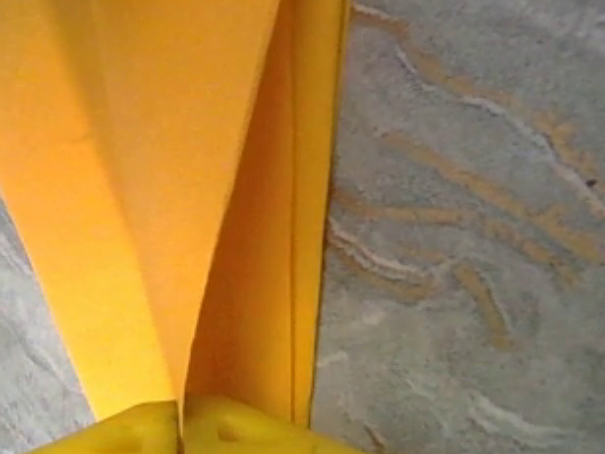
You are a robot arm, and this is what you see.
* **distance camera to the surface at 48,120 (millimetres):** 112
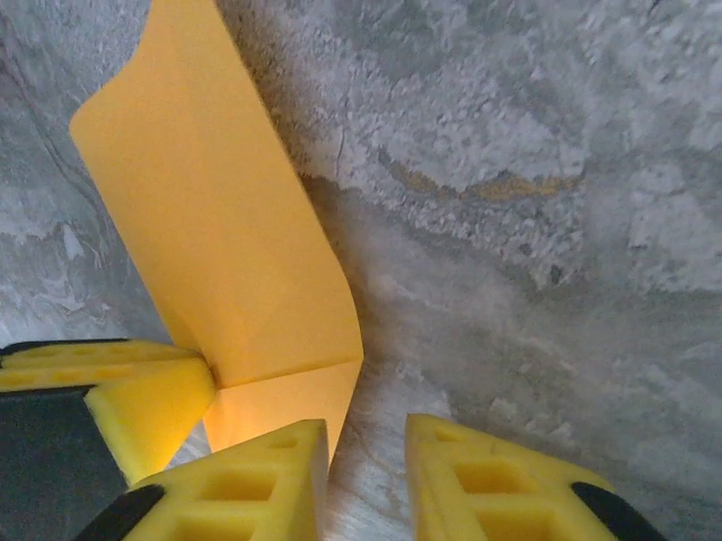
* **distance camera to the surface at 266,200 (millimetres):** 112
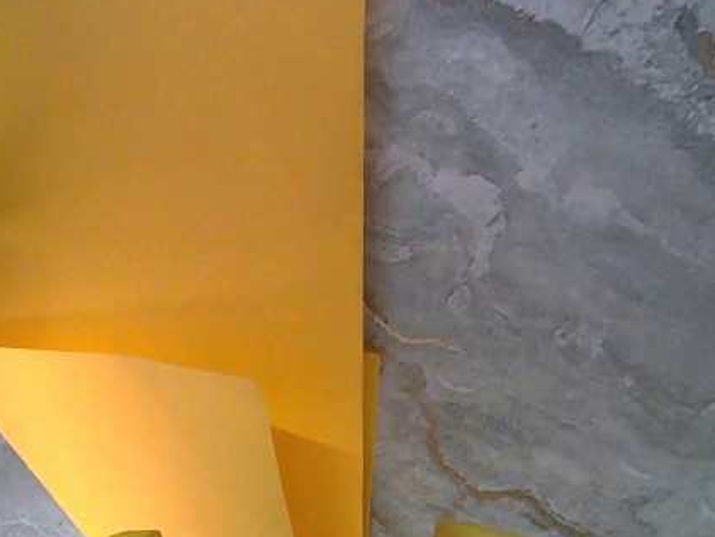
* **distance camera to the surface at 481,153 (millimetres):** 115
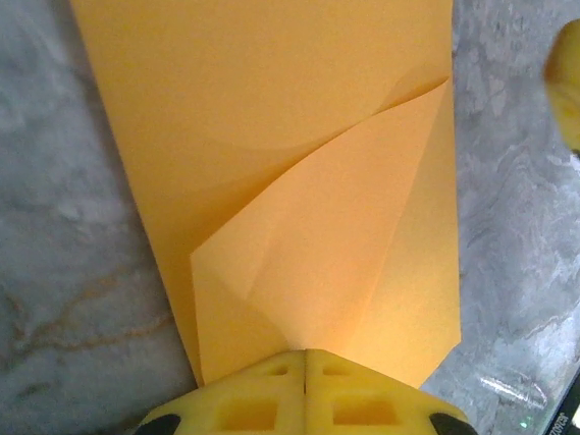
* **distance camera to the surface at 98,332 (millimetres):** 62
